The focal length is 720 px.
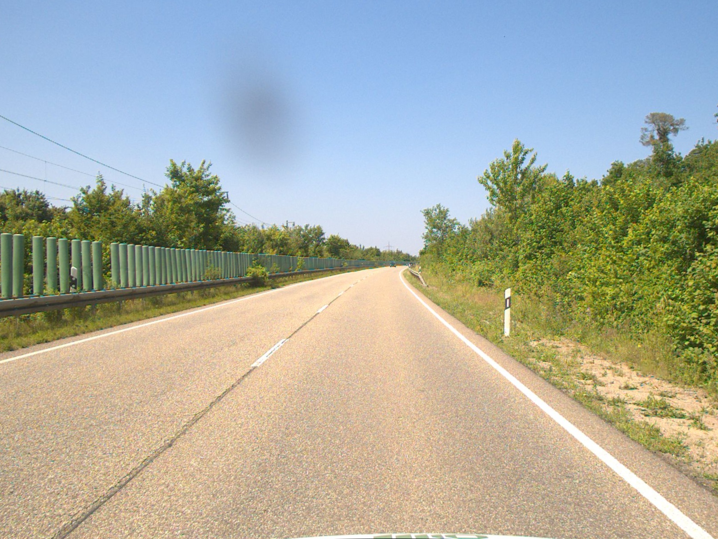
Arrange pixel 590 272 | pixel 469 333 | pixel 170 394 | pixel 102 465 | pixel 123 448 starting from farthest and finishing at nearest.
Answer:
pixel 590 272 > pixel 469 333 > pixel 170 394 > pixel 123 448 > pixel 102 465

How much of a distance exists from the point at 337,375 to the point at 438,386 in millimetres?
1492

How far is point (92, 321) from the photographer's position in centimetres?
1667

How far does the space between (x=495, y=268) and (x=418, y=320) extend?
1788cm

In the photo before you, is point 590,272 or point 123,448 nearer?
point 123,448

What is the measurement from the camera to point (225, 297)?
1162 inches

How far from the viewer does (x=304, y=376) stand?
980cm

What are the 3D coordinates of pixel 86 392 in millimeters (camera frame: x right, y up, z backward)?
(-3083, -1327, -8379)

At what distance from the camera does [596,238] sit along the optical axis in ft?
65.4

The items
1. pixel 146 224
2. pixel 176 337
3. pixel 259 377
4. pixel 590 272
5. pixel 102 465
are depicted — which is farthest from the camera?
pixel 146 224

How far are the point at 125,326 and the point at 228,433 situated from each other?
11.1 m

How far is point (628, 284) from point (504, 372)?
686 centimetres

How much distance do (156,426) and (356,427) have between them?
1.82 meters

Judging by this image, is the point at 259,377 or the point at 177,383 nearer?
the point at 177,383

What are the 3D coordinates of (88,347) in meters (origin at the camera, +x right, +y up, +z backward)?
(-4.65, -1.28, -12.68)

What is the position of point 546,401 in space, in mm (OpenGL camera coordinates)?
(2154, -1440, -8231)

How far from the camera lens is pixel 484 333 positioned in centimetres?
1660

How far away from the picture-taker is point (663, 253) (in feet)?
45.9

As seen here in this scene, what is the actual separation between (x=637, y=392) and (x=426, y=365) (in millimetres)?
3087

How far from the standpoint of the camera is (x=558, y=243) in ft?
80.7

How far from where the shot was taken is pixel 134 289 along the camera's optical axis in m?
20.7

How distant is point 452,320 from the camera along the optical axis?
65.4 feet

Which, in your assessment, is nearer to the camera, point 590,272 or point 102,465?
point 102,465
